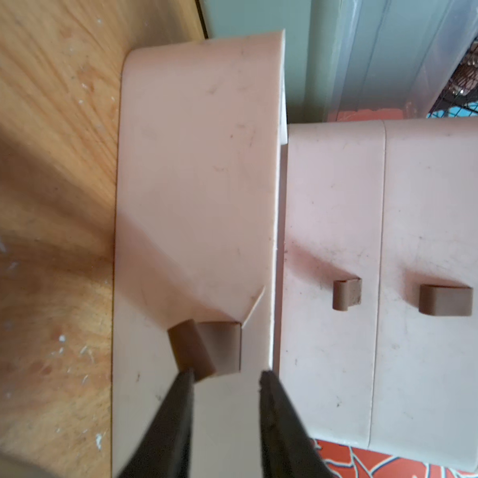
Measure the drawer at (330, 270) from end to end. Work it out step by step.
Real span ≈ 25.4 cm
Edges: (323, 438), (337, 123)
Span in the image = √((337 − 323)² + (438 − 123)²) = 315 px
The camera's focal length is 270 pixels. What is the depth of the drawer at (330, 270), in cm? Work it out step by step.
Depth = focal length × real span ÷ span in the image = 270 × 25.4 ÷ 315 = 21.8 cm
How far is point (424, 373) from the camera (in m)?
0.21
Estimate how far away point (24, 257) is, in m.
0.09
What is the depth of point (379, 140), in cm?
21.4
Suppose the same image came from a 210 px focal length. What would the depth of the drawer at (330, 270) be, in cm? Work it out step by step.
Depth = focal length × real span ÷ span in the image = 210 × 25.4 ÷ 315 = 16.9 cm
